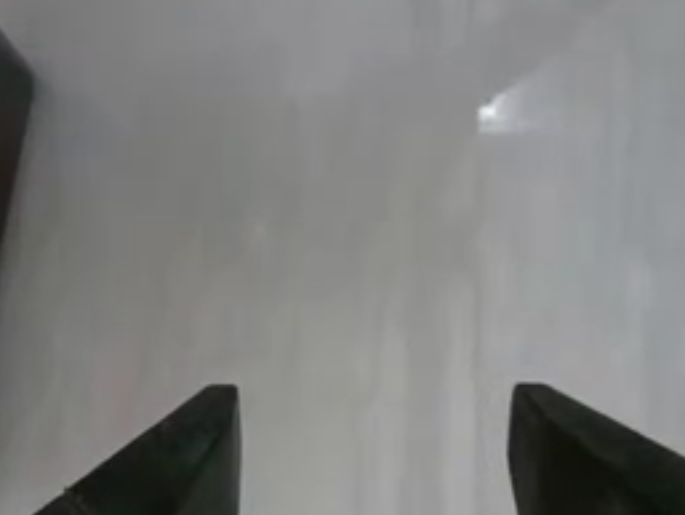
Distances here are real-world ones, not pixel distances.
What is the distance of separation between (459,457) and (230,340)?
79 millimetres

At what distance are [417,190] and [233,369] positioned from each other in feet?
0.26

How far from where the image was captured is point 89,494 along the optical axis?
7.3cm

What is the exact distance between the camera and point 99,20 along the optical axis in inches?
12.99

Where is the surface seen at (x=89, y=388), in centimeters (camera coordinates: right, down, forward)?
(-8.2, 4.2, 27.5)

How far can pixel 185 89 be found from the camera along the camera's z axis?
0.30 m

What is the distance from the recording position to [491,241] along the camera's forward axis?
0.25 m

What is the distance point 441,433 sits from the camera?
0.24m

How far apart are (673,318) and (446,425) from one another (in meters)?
0.07

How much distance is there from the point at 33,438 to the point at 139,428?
39mm

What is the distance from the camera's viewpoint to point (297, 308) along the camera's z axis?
0.26 m

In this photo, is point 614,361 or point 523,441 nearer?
point 523,441

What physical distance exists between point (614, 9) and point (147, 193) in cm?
16.0

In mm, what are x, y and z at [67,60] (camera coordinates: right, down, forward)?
(-105, -75, 328)

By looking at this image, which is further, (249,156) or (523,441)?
(249,156)

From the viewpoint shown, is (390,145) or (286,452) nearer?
(286,452)

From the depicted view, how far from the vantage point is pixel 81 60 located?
0.33 metres

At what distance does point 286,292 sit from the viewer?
266mm

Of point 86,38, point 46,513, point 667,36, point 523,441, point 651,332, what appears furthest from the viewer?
point 86,38

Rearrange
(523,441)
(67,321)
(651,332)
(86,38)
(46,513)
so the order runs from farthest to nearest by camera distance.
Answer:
(86,38) > (67,321) > (651,332) > (523,441) > (46,513)

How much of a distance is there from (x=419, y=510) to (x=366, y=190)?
0.10 meters

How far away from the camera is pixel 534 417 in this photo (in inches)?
3.97

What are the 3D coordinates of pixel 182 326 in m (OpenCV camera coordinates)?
(-0.051, 0.022, 0.272)
